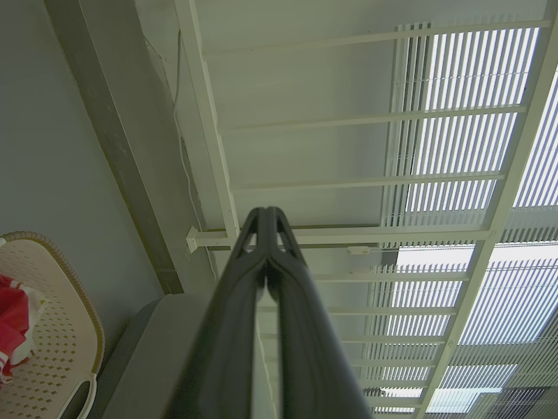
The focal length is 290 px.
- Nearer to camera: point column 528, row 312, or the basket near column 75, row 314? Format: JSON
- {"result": "basket near column 75, row 314"}
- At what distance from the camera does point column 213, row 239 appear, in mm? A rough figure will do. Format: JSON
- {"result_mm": 1011}
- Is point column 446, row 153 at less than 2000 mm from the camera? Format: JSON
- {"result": true}
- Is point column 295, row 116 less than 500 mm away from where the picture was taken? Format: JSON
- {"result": false}
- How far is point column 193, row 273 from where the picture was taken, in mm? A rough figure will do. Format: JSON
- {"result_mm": 1047}
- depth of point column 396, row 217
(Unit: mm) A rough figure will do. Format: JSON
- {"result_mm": 1041}
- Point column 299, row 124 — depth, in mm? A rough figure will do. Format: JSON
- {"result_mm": 777}
